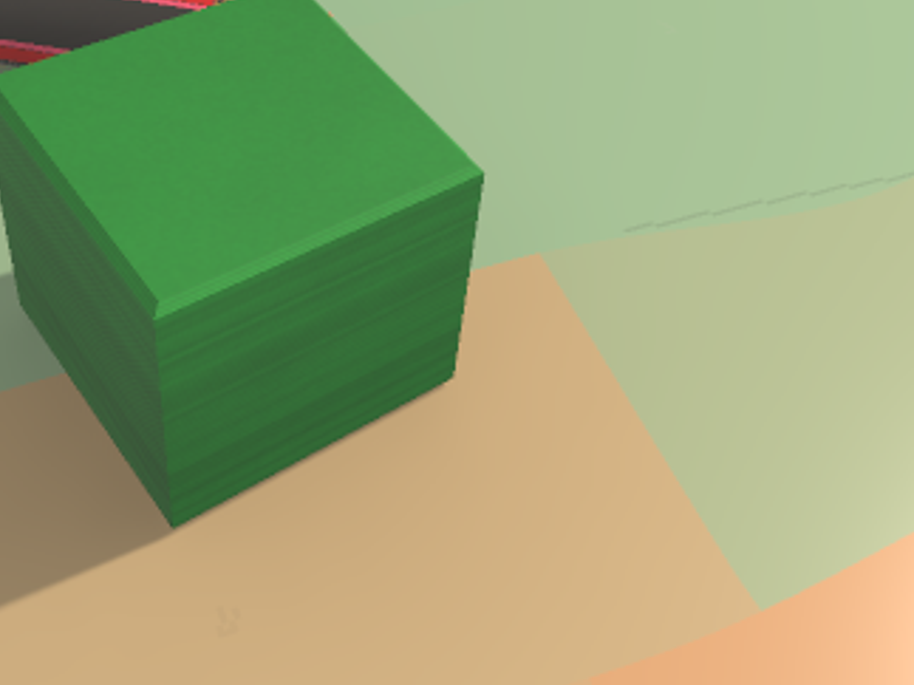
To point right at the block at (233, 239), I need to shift 3 centimeters to the left and 2 centimeters up.
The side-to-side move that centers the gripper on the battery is 7 centimeters to the left.
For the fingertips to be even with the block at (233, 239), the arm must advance 4 centimeters.
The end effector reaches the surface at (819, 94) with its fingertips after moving 4 centimeters to the right, 2 centimeters up and 13 centimeters forward.
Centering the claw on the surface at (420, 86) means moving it 2 centimeters to the left and 2 centimeters up.
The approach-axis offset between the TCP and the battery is 10 centimeters.
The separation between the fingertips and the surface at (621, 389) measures 8 centimeters.
